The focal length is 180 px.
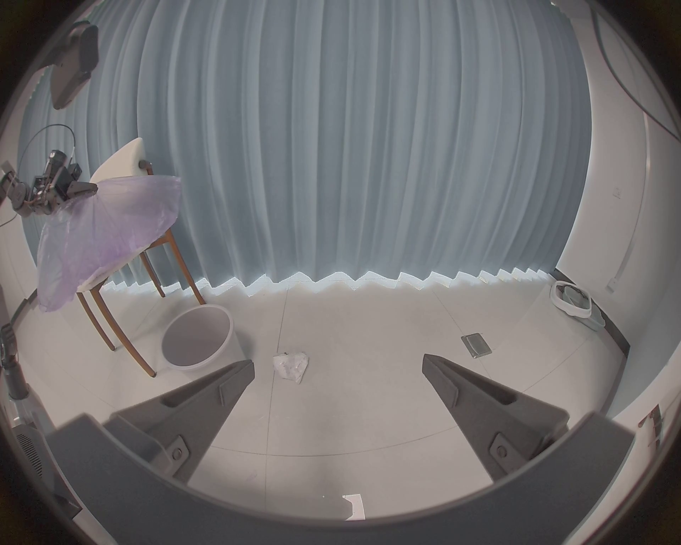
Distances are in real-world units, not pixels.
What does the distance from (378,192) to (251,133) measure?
1.826 ft

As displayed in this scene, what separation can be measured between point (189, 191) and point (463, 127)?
46.91 inches

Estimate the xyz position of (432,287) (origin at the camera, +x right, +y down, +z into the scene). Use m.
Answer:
(0.489, 0.073, 0.902)

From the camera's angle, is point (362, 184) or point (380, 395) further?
point (362, 184)

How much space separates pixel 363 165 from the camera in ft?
2.150

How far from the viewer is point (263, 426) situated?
402 millimetres

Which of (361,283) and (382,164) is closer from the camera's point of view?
(382,164)

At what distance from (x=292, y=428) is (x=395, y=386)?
332 millimetres

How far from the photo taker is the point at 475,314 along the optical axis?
2.424ft

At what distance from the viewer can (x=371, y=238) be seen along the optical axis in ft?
2.813

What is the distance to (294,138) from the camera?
591mm

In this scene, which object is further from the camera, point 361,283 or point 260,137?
point 361,283

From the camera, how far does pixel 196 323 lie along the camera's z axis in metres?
0.485

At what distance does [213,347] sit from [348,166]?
0.854 m

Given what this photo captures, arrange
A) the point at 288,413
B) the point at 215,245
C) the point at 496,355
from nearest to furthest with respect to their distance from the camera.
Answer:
the point at 288,413
the point at 496,355
the point at 215,245

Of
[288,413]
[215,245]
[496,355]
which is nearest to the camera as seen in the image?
[288,413]

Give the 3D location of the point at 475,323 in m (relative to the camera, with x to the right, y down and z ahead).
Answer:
(0.606, 0.224, 0.694)

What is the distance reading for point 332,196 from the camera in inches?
28.96

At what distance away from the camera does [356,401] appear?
0.476 metres

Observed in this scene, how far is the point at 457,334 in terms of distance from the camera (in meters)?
0.659

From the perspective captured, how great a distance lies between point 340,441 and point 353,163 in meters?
0.933

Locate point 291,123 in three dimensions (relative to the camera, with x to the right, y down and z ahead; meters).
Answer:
(-0.181, -0.561, 0.560)

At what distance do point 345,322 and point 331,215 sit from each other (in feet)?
1.493
